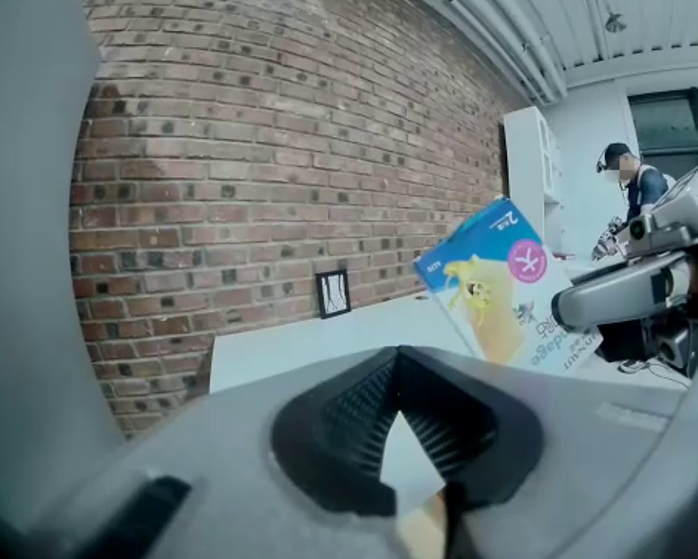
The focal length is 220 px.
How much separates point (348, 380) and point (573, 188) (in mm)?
2771

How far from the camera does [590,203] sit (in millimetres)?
1317

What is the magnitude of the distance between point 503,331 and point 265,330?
0.689 meters

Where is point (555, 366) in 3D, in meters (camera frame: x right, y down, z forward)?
(0.136, 0.067, 0.113)

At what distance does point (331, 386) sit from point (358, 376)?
15 mm

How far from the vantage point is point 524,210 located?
1194mm

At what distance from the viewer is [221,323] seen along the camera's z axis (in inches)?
25.56

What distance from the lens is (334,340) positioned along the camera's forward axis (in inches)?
24.45

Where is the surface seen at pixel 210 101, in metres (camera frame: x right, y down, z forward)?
(-0.436, -0.492, 0.494)

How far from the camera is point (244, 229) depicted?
24.99 inches

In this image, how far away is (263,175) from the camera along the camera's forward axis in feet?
2.050

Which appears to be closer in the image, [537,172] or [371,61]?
[371,61]

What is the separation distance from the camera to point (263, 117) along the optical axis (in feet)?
1.893

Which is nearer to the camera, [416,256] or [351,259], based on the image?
[351,259]

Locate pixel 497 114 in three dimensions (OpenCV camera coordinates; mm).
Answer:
(1136, -1280, 1191)

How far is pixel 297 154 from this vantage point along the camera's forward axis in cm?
65.5

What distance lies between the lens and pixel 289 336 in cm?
65.6

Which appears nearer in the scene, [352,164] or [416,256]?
[352,164]

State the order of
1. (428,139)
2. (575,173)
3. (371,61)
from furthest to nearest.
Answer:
1. (575,173)
2. (428,139)
3. (371,61)

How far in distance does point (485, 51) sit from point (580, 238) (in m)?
2.039

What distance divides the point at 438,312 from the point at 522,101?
2.592 m

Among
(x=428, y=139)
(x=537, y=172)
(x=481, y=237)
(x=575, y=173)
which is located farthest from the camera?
(x=575, y=173)

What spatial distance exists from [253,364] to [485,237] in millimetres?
546
